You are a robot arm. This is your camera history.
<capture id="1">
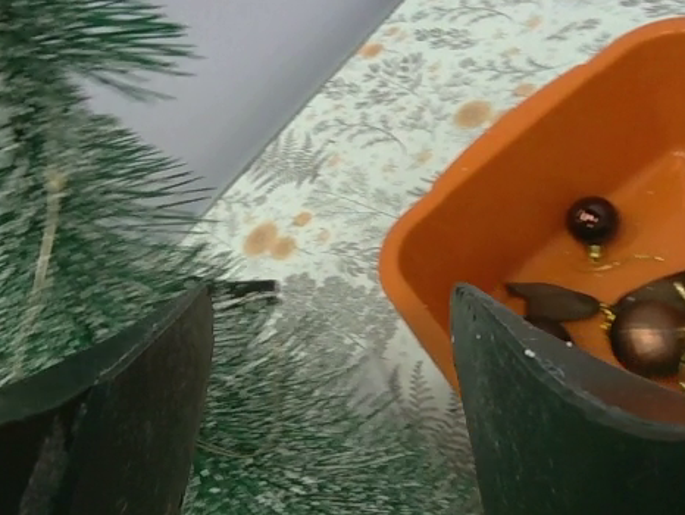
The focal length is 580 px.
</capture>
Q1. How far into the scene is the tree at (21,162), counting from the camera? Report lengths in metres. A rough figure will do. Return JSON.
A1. {"answer_m": 0.14}

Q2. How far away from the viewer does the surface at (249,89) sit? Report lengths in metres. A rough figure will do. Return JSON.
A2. {"answer_m": 0.78}

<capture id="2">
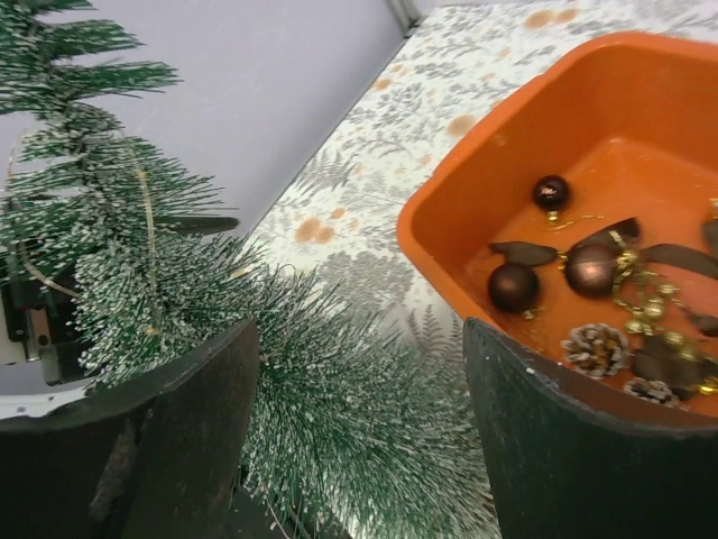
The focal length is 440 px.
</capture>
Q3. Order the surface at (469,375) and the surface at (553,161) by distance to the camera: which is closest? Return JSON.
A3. {"answer": "surface at (469,375)"}

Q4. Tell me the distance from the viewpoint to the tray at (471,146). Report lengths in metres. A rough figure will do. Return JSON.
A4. {"answer_m": 0.42}

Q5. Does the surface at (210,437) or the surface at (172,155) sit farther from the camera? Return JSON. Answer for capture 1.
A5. {"answer": "surface at (172,155)"}

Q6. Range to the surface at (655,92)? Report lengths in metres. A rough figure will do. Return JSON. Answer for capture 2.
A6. {"answer_m": 0.39}

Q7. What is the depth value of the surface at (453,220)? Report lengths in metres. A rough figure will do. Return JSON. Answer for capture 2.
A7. {"answer_m": 0.44}

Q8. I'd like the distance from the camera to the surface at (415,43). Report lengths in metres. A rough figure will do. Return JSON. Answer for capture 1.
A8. {"answer_m": 0.71}

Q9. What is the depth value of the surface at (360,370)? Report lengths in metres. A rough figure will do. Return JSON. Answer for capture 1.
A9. {"answer_m": 0.49}

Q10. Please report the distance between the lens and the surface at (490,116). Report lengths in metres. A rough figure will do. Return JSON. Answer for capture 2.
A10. {"answer_m": 0.42}

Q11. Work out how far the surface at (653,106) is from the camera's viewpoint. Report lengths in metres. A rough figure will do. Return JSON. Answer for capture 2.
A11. {"answer_m": 0.40}

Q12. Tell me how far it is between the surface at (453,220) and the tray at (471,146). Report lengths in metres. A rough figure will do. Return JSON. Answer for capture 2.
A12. {"answer_m": 0.07}

